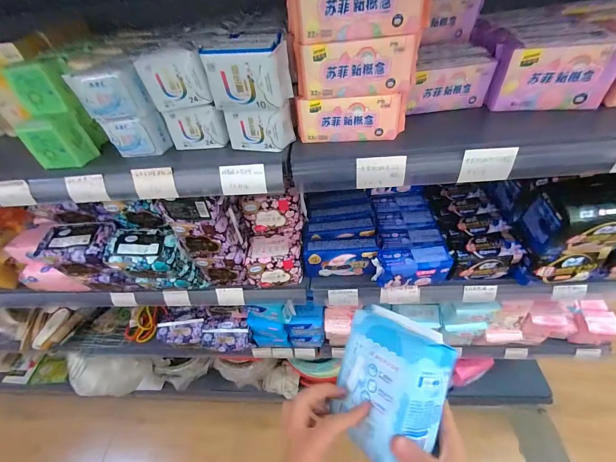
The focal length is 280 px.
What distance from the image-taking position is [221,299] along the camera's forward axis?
0.71 metres

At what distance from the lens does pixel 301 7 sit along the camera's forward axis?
1.110ft

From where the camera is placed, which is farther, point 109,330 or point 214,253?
point 109,330

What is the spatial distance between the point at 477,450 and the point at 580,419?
1.632 feet

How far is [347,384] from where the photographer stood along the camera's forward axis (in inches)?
11.03

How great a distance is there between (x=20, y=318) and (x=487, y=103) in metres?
1.56

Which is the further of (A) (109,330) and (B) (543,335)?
(A) (109,330)

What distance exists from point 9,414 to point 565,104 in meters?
2.48

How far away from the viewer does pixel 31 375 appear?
1.36 meters

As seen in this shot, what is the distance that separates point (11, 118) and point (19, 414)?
174.0 centimetres

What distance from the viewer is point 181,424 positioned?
4.595 feet

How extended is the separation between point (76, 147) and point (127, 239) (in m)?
0.20

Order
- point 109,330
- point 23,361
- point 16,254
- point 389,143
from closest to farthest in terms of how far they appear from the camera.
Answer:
1. point 389,143
2. point 16,254
3. point 109,330
4. point 23,361

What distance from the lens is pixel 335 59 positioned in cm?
36.5

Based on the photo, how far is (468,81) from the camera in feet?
1.48

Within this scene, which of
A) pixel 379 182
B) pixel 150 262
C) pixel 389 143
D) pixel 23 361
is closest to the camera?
pixel 379 182

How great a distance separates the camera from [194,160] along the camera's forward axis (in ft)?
1.59

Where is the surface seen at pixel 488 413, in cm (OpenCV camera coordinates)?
(79.3, 80.1, 123.1)

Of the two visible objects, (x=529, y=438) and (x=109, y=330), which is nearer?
(x=109, y=330)

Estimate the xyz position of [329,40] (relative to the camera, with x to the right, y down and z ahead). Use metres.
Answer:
(0.027, -0.242, 0.356)

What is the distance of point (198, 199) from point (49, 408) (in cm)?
177.4

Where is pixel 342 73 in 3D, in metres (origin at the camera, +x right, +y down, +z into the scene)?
(0.046, -0.210, 0.375)

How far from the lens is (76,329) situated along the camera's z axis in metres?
1.01
